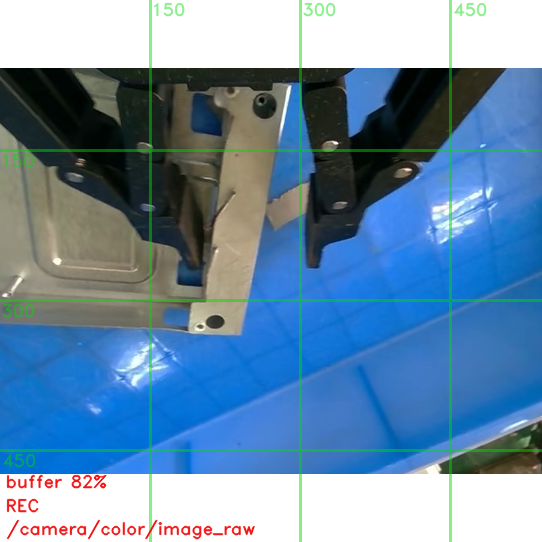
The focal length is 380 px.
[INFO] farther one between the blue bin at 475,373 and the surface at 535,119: The blue bin at 475,373.
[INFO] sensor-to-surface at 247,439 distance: 11 inches.
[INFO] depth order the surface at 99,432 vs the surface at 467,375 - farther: The surface at 99,432.
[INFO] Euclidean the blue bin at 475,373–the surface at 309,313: 5 inches.
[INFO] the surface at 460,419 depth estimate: 9 inches.
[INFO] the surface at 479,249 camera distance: 10 inches.
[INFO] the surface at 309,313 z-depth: 11 inches.
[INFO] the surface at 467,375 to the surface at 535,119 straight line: 7 inches.
